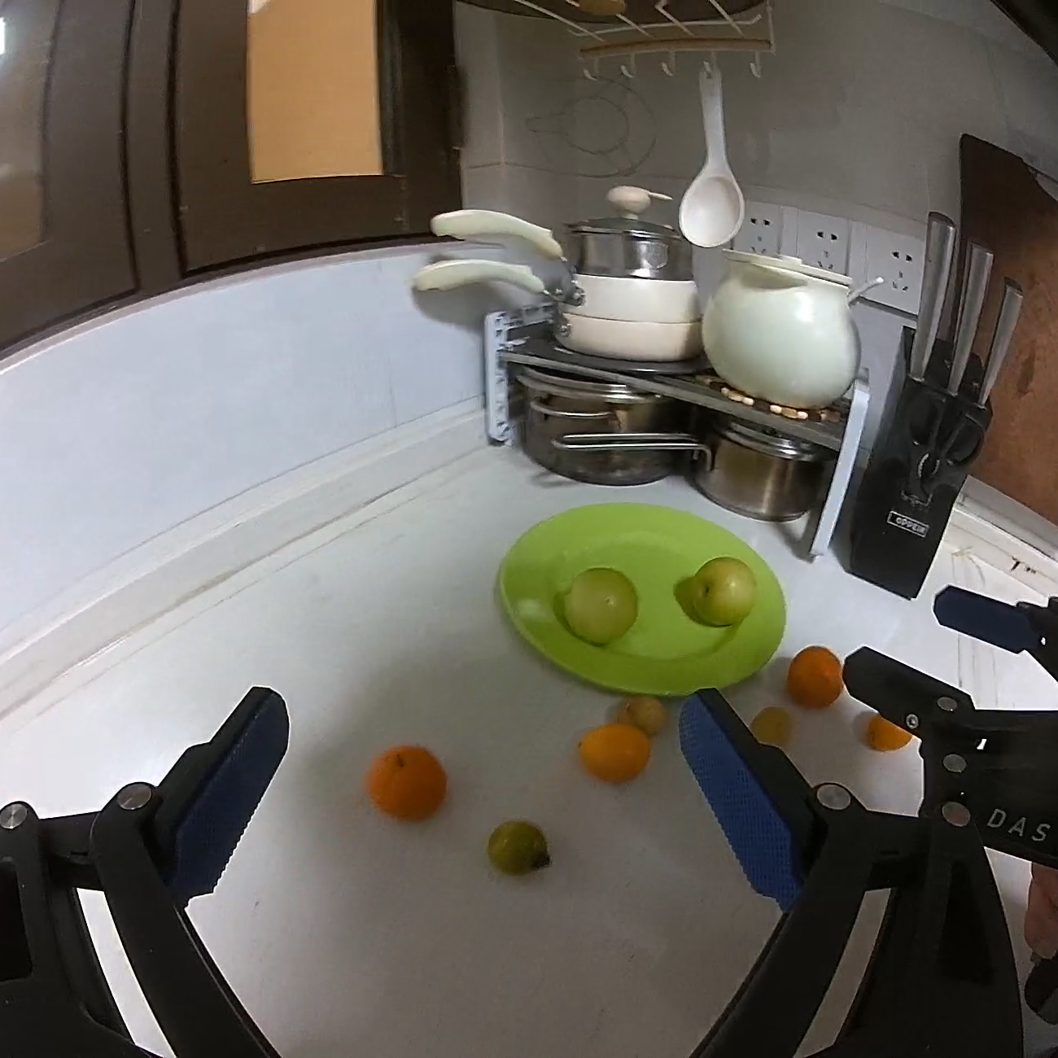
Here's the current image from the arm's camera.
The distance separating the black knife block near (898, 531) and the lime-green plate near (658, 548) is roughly 23.4 cm.
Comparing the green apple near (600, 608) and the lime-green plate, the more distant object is the lime-green plate.
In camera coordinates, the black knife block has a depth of 33.4 cm.
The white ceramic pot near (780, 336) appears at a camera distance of 32.3 cm.
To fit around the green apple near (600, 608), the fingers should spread 4.8 cm.
